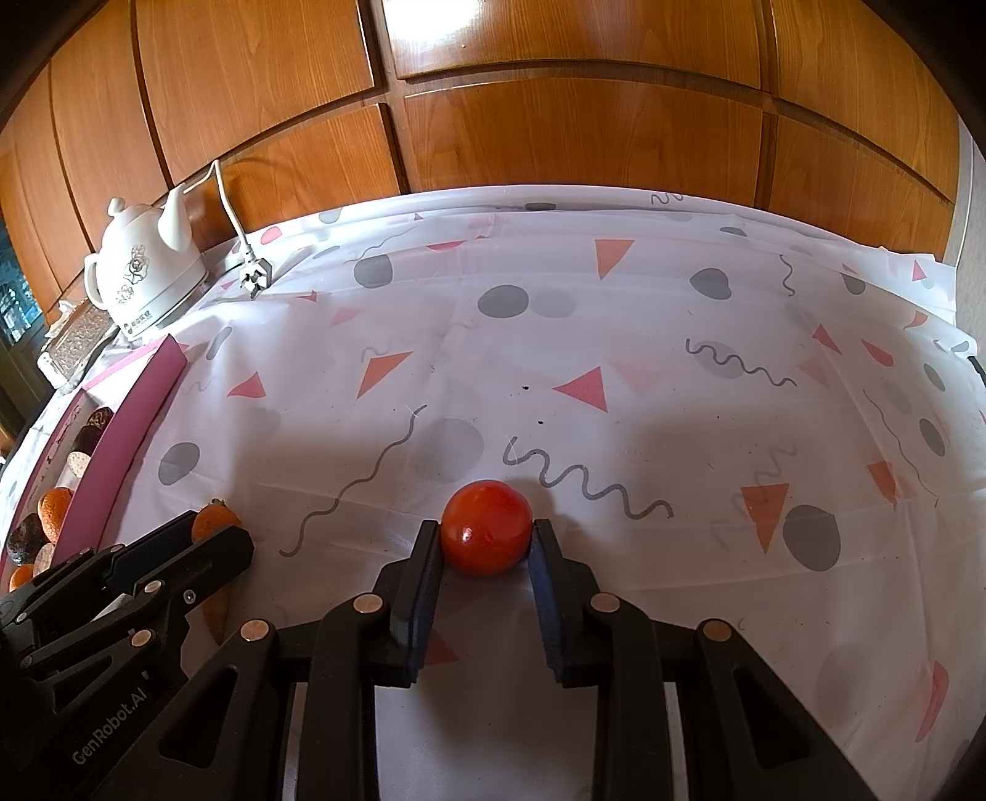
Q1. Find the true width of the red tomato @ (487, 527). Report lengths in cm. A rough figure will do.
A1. It's about 3 cm across.

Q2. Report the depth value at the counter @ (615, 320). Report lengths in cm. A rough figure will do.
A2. It's 20 cm away.

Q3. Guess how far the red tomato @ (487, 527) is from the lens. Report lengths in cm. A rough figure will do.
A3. Roughly 11 cm.

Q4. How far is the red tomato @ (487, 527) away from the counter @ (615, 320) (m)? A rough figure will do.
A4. roughly 0.15 m

